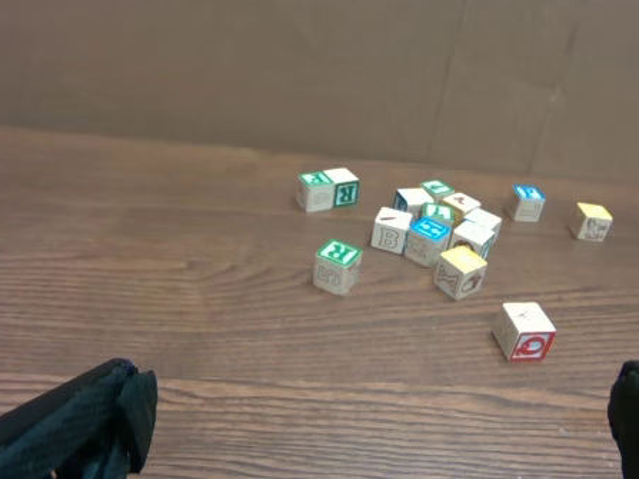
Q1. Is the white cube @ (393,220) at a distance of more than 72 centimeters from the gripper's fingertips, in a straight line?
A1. No

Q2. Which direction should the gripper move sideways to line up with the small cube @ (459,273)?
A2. Right

